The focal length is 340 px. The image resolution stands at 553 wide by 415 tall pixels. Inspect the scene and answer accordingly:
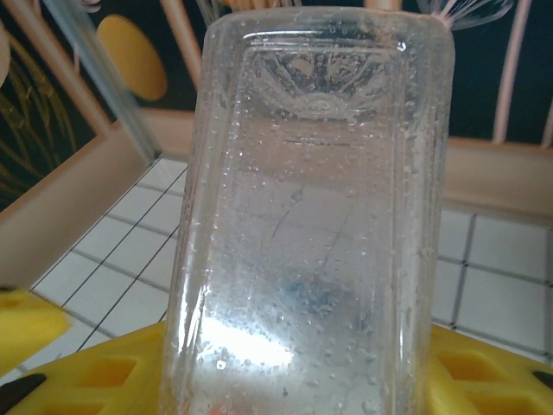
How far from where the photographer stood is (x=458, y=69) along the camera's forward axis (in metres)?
0.439

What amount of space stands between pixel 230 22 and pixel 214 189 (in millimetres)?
40

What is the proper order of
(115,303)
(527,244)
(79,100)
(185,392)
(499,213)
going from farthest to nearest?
(79,100)
(115,303)
(499,213)
(527,244)
(185,392)

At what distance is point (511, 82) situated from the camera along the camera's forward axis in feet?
1.387

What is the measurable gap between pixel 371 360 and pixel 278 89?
0.059 metres

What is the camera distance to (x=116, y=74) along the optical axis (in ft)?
2.497

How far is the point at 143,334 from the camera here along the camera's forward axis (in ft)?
0.268

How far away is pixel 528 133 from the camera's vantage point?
0.457m

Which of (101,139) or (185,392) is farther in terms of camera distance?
(101,139)

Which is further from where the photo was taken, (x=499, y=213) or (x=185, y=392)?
(x=499, y=213)

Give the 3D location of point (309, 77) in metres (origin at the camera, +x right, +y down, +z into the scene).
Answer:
(0.007, -0.030, 0.076)

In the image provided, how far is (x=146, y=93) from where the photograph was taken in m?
0.769

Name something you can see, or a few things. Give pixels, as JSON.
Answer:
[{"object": "clear bottle", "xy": [312, 216]}]

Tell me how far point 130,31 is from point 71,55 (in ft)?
0.496

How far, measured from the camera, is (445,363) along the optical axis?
0.067 meters

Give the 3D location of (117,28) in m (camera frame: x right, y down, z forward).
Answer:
(-0.313, -0.360, 0.665)

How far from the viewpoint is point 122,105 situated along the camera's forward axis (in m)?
0.805

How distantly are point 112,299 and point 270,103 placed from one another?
608 millimetres
